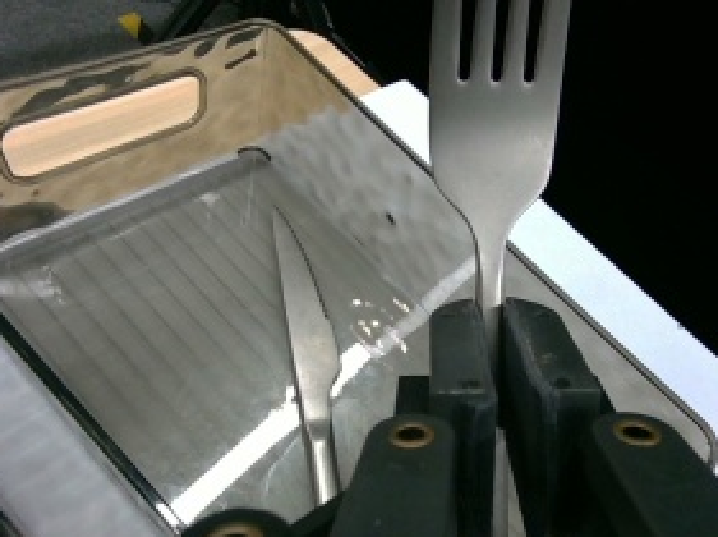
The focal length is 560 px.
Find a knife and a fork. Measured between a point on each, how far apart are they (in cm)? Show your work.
Knife: at (315, 351), depth: about 25.2 cm
Fork: at (491, 111), depth: about 9.2 cm
Difference across the image: about 8.5 cm
Depth difference = 25.2 - 9.2 = 16.0 cm
Distance = sqrt(difference across the image^2 + depth difference^2) = sqrt(8.5^2 + 16.0^2) = 18.1 cm
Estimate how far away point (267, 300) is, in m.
0.259
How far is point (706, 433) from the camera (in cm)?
20.8
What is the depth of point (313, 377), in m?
0.245
